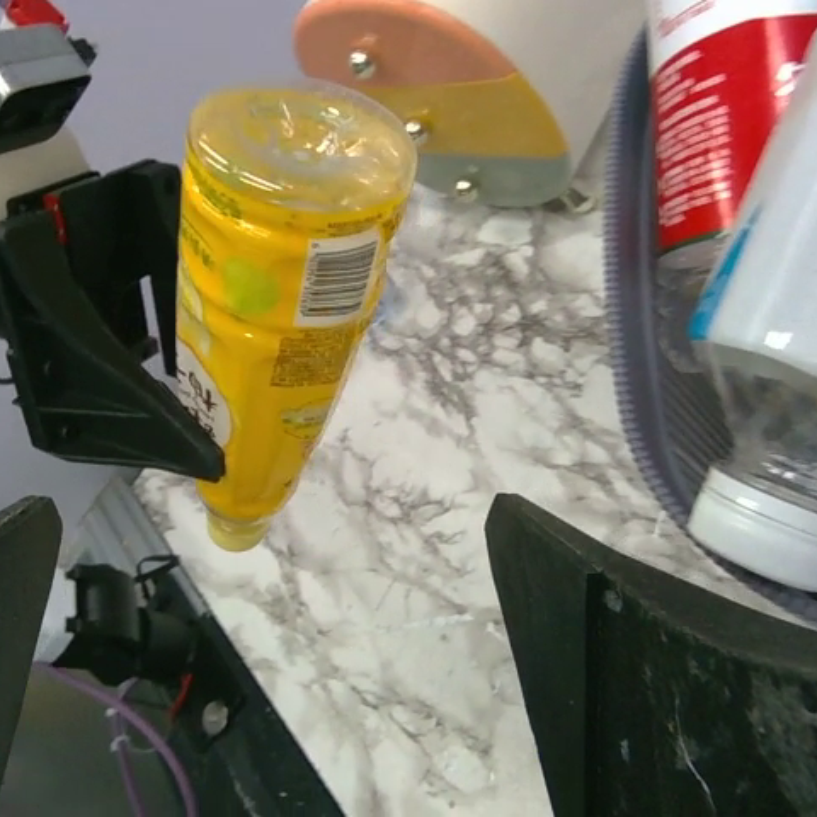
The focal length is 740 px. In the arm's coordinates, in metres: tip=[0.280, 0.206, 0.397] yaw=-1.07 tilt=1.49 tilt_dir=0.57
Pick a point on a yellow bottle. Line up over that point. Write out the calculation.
Yellow bottle: pixel (300, 162)
Going straight down, the gripper lands at: (746, 745)
Gap right in the picture ~ 0.007 m, after correcting for the viewing angle (in raw pixels, the point is left of the landing spot)
Gap up in the picture ~ 0.103 m
Picture right, in the arm's axes = (cos(yaw), sin(yaw)) = (cos(-1.07), sin(-1.07)) = (0.480, -0.877)
Picture up, in the arm's axes = (-sin(yaw), cos(yaw)) = (0.877, 0.480)
Move = gap right * picture right + gap up * picture up = 0.007 * (0.480, -0.877) + 0.103 * (0.877, 0.480) = (0.094, 0.043) m
Goal = tip + move = (0.280, 0.206) + (0.094, 0.043) = (0.374, 0.249) m
Distance to move = sqrt(0.094**2 + 0.043**2) = 0.103 m
Lined up before moving (within 0.02 m)? 0.103 >= 0.02, so no
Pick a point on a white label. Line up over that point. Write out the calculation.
White label: pixel (341, 273)
Going straight down, the gripper lands at: (746, 745)
Gap right in the picture ~ 0.000 m
Gap up in the picture ~ 0.085 m
Picture right, in the arm's axes = (cos(yaw), sin(yaw)) = (cos(-1.07), sin(-1.07)) = (0.480, -0.877)
Picture up, in the arm's axes = (-sin(yaw), cos(yaw)) = (0.877, 0.480)
Move = gap right * picture right + gap up * picture up = 0.000 * (0.480, -0.877) + 0.085 * (0.877, 0.480) = (0.075, 0.041) m
Goal = tip + move = (0.280, 0.206) + (0.075, 0.041) = (0.355, 0.247) m
Distance to move = sqrt(0.075**2 + 0.041**2) = 0.085 m
Lined up before moving (within 0.02 m)? 0.085 >= 0.02, so no
